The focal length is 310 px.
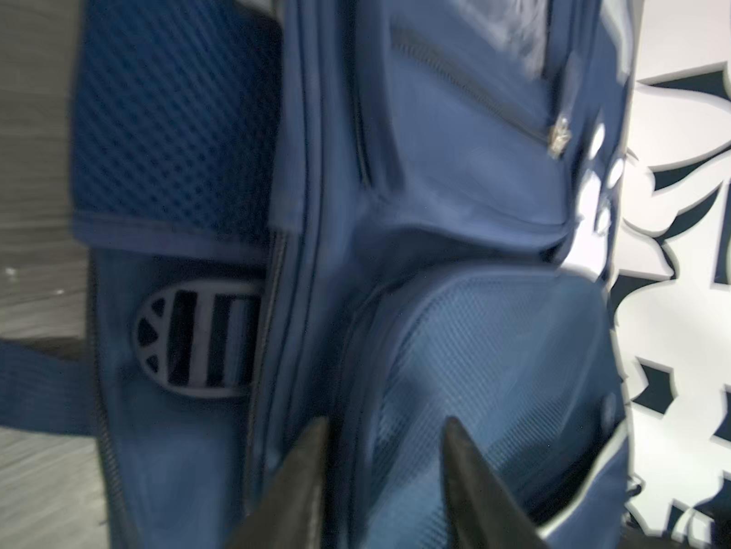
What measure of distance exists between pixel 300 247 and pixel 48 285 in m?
0.091

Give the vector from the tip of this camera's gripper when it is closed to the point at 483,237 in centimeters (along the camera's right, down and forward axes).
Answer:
(4.0, -6.1, 1.6)

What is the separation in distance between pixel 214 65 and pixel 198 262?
0.049 metres

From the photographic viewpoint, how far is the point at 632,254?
22.81 inches

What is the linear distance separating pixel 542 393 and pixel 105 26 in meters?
0.203

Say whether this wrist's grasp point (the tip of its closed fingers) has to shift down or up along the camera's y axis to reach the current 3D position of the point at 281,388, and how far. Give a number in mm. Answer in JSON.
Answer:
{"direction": "up", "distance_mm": 18}

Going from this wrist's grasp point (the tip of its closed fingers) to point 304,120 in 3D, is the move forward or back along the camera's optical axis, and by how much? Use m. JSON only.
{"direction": "back", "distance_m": 0.019}

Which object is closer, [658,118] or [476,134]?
[476,134]

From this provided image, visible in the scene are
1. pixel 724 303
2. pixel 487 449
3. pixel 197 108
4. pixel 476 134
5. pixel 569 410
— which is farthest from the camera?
pixel 724 303

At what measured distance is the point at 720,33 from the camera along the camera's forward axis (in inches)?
17.21

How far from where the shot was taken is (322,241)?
0.084 meters

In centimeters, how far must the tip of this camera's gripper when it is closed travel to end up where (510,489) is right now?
9.5

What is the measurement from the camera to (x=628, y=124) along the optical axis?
0.544 metres

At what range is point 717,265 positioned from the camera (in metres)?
0.492

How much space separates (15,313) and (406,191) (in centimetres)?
12.9

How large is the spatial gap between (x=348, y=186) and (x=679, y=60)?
72.9 cm

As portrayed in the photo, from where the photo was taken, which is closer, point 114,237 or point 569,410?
point 114,237

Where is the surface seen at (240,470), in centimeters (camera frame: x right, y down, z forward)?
(-3.9, 5.8, 10.1)

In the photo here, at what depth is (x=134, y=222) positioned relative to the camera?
0.079 m

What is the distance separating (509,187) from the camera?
4.73 inches

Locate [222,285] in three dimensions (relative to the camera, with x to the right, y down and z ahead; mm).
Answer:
(-41, 3, 91)

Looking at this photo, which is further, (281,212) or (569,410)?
(569,410)

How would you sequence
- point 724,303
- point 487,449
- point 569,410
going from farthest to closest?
point 724,303
point 569,410
point 487,449

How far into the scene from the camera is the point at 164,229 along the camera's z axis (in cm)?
8.2

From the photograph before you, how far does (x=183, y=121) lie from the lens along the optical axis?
0.078 meters

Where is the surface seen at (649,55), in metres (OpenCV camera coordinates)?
(0.499, -0.360, 0.503)

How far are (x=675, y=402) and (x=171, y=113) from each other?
2.823ft
